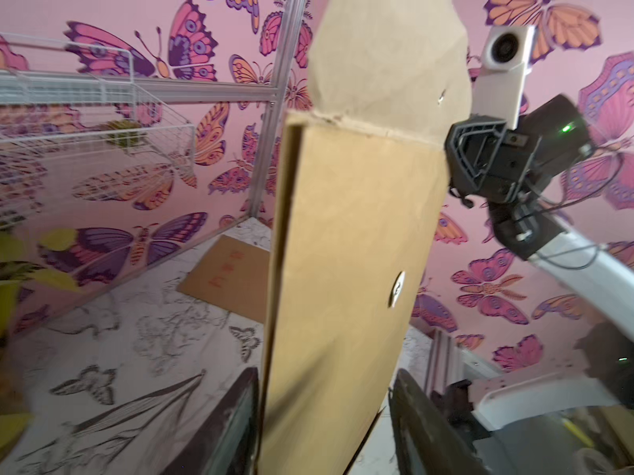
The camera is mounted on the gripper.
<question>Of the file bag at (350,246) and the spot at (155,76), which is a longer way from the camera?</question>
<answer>The spot at (155,76)</answer>
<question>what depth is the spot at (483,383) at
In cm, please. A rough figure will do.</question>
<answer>50 cm</answer>
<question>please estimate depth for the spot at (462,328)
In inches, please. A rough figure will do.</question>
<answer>31 in</answer>
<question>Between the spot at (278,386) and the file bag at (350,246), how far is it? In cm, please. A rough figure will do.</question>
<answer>4 cm</answer>
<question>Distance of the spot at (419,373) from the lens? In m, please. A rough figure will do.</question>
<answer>0.69 m</answer>
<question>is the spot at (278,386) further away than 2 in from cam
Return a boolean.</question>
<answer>True</answer>
